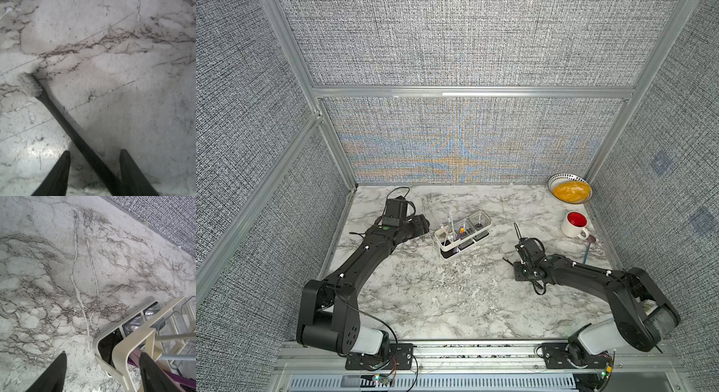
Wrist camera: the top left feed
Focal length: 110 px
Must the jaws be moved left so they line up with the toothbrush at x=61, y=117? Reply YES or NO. YES
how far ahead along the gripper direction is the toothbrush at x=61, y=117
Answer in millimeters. 14mm
